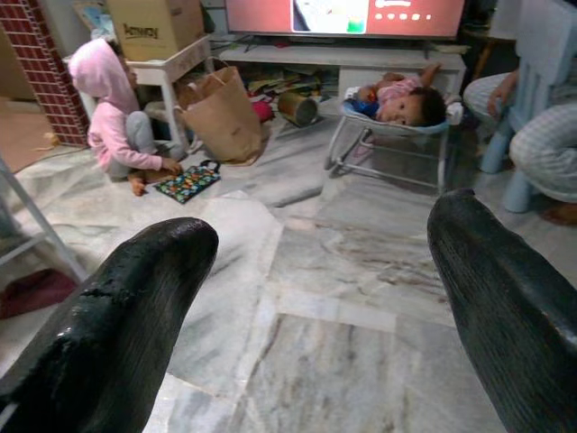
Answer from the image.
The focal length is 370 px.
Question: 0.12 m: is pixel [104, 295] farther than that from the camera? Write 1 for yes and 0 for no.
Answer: 0

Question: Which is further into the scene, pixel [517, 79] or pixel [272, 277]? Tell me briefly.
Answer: pixel [517, 79]

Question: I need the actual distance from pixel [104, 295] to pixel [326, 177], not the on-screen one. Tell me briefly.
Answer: About 1.43 m apart.

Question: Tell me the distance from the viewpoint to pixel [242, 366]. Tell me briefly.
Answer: Roughly 0.88 m.

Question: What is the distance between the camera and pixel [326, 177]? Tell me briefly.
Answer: Looks like 1.47 m.

